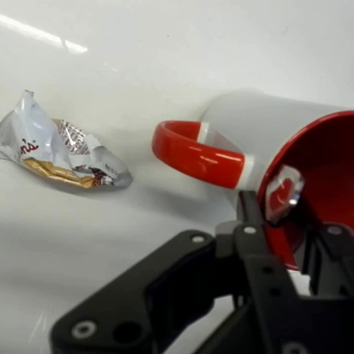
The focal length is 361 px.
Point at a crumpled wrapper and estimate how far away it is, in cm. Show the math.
Pixel: (53, 143)
Endpoints: (4, 118), (98, 186)
Apparent size = √((98 − 4)² + (186 − 118)²) = 116 px
Physical size ≈ 7.0 cm
Distance = focal length × physical size / apparent size = 361 × 7.0 / 116 = 21.8 cm
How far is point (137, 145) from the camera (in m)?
0.270
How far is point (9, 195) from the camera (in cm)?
26.5
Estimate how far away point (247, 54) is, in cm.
26.0
